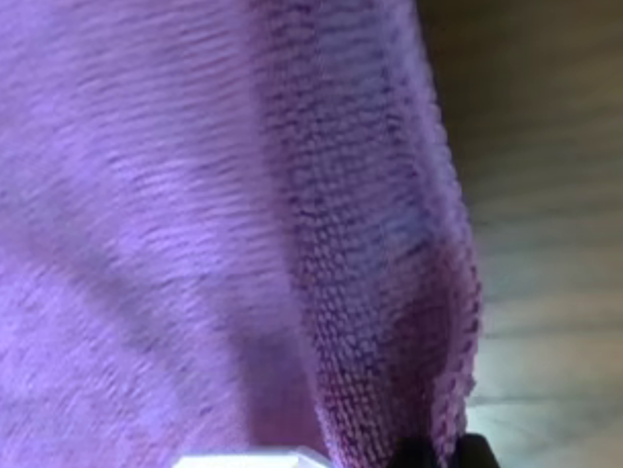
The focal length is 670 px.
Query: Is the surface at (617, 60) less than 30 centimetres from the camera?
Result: Yep
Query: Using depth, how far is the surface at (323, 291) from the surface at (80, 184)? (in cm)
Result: 4.5 centimetres
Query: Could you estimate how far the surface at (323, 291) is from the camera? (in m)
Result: 0.115 metres
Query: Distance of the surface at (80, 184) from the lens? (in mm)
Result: 122 millimetres
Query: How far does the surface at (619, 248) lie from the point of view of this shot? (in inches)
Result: 4.7 inches
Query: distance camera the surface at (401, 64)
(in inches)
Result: 4.1 inches
